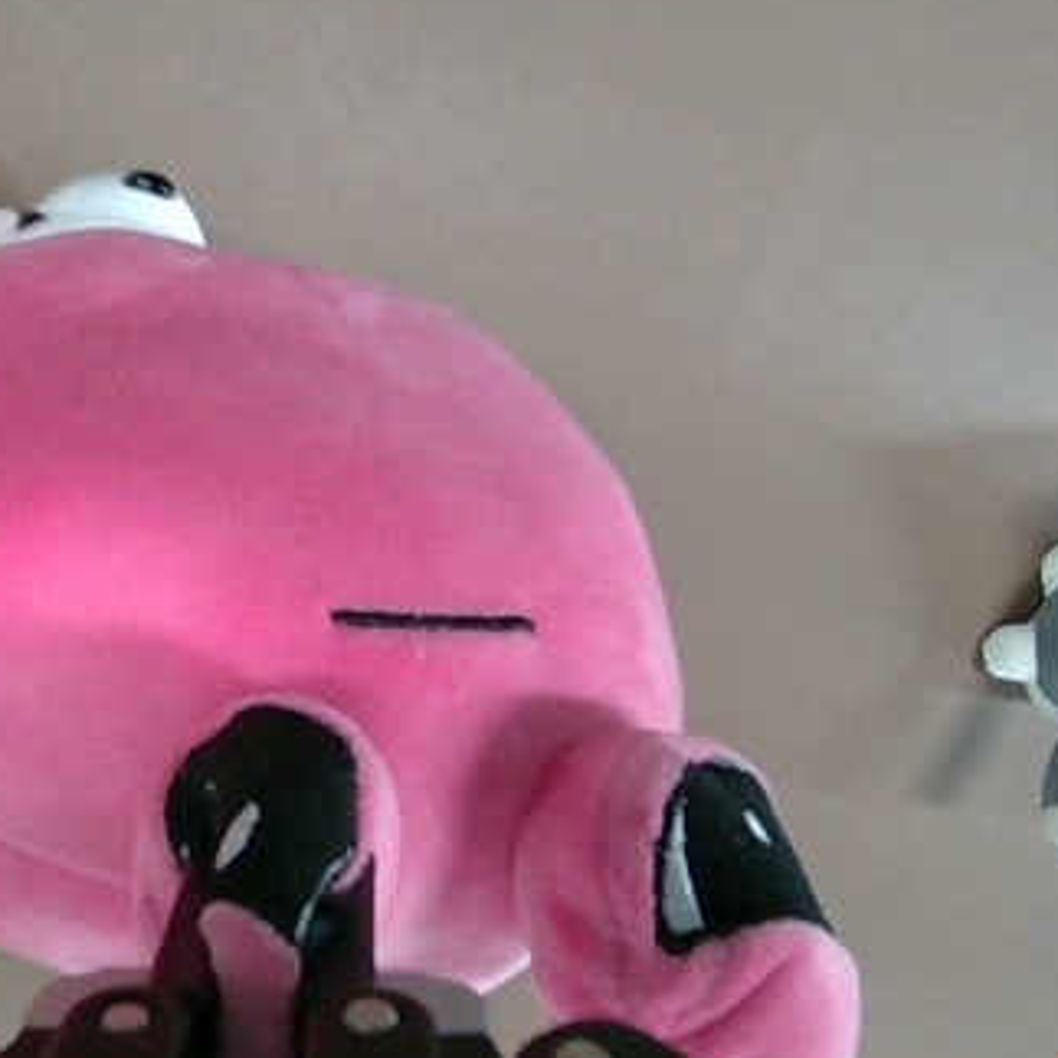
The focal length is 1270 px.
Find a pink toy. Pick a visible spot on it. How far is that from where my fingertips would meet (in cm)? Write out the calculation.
Where the fingertips would meet: at (277, 969), depth ≈ 16.4 cm
Pink toy: at (132, 558), depth ≈ 18.8 cm
Ahead = object depth − fingertip depth = 18.8 − 16.4 = 2.4 cm
Right of the fingertips ≈ -2.3 cm
Down from the fingertips ≈ -5.2 cm
Distance = √(ahead² + right² + down²) = √(2.4² + (-2.3)² + (-5.2)²) = 6.2 cm
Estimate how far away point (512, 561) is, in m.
0.201
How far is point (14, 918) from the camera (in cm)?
18.8
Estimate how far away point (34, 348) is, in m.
0.209
